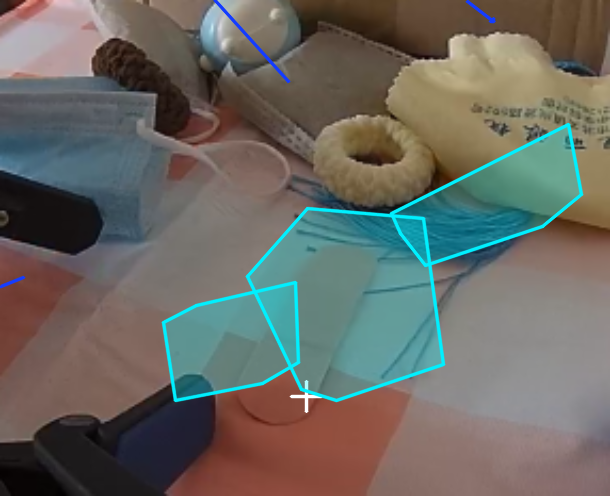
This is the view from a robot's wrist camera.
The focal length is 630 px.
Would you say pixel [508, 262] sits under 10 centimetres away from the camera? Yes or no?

No.

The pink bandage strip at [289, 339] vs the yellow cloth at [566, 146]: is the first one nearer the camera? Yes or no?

Yes.

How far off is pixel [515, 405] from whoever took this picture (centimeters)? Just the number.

14.6

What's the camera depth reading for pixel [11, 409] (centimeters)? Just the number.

15.6

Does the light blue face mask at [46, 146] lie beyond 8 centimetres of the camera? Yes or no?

Yes.

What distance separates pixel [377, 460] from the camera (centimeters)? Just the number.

13.9

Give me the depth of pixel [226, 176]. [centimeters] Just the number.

22.8

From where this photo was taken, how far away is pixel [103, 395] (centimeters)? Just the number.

15.9

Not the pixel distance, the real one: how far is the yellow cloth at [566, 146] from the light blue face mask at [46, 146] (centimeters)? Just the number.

17.6

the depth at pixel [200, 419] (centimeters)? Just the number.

13.7

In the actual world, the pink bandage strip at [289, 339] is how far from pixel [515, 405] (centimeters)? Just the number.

6.2

